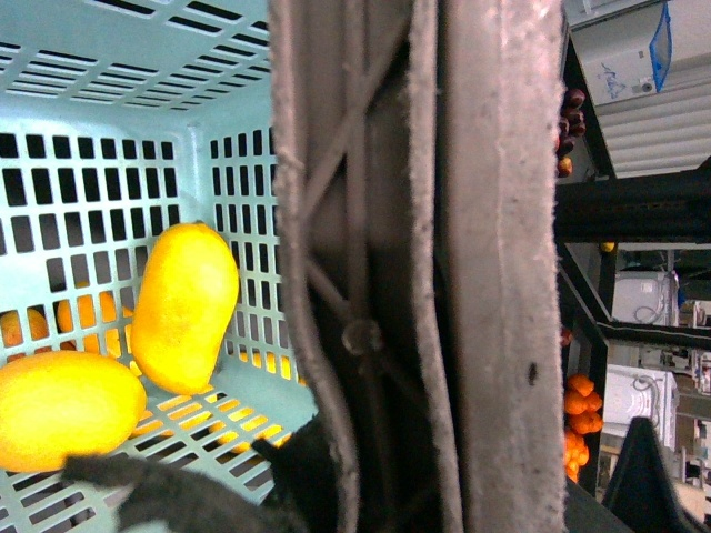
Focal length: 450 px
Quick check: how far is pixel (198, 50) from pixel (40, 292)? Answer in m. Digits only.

0.17

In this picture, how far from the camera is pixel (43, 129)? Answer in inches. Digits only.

10

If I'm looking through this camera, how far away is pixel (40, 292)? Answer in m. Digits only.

0.26

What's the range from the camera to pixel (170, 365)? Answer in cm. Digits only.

29

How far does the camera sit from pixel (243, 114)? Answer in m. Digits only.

0.29

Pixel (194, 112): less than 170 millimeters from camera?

no

